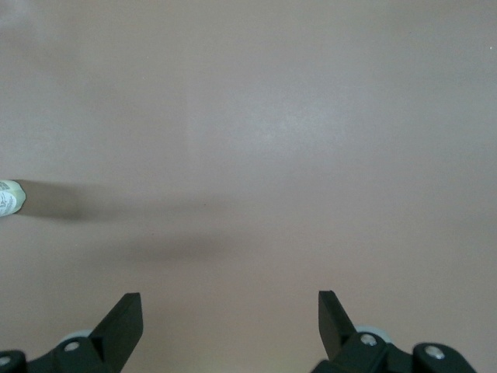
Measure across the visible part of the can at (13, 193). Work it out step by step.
Physical span ≈ 6.8 cm
Edges: (13, 180), (13, 214)
Span in the image = 214 - 180 = 34 px
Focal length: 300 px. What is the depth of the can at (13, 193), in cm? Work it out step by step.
Depth = focal length * physical span / span in the image = 300 * 6.8 / 34 = 60.0 cm
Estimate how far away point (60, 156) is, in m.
0.622
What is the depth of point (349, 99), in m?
0.629
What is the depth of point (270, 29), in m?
0.606
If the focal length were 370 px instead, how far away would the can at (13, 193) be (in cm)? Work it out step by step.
Depth = focal length * physical span / span in the image = 370 * 6.8 / 34 = 74.0 cm
